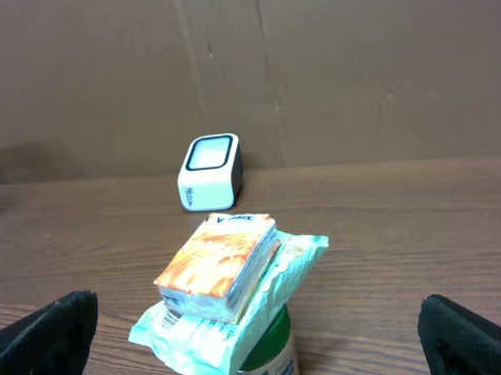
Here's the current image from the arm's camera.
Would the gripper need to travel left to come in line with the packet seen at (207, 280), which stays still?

Yes

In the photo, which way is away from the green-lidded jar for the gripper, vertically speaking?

Up

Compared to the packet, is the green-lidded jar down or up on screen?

Down

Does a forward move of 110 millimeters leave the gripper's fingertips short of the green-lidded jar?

No

